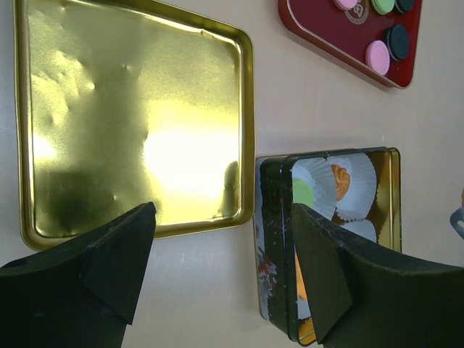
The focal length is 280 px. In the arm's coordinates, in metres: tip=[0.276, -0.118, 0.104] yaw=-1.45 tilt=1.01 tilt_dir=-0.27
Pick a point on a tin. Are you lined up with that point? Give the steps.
Tin: at (134, 90)
Spot straight below the gripper: (165, 199)
Offset right in the picture ≈ -0.026 m
Offset up in the picture ≈ 0.084 m
Picture right, in the arm's axes = (cos(yaw), sin(yaw)) = (cos(-1.45), sin(-1.45)) = (0.121, -0.993)
Picture up, in the arm's axes = (-sin(yaw), cos(yaw)) = (0.993, 0.121)
Move = offset right × picture right + offset up × picture up = -0.026 × (0.121, -0.993) + 0.084 × (0.993, 0.121) = (0.080, 0.036) m
New position = tip + move = (0.276, -0.118) + (0.080, 0.036) = (0.356, -0.082) m
Length of the move = √(0.080² + 0.036²) = 0.088 m
Lined up (within 0.02 m)? 0.088 ≥ 0.02, so no
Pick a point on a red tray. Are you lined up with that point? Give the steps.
Red tray: at (344, 34)
Spot straight below the gripper: (165, 199)
Offset right in the picture ≈ 0.210 m
Offset up in the picture ≈ 0.187 m
Picture right, in the arm's axes = (cos(yaw), sin(yaw)) = (cos(-1.45), sin(-1.45)) = (0.121, -0.993)
Picture up, in the arm's axes = (-sin(yaw), cos(yaw)) = (0.993, 0.121)
Move = offset right × picture right + offset up × picture up = 0.210 × (0.121, -0.993) + 0.187 × (0.993, 0.121) = (0.211, -0.186) m
New position = tip + move = (0.276, -0.118) + (0.211, -0.186) = (0.487, -0.304) m
Length of the move = √(0.211² + (-0.186)²) = 0.281 m
Lined up (within 0.02 m)? 0.281 ≥ 0.02, so no
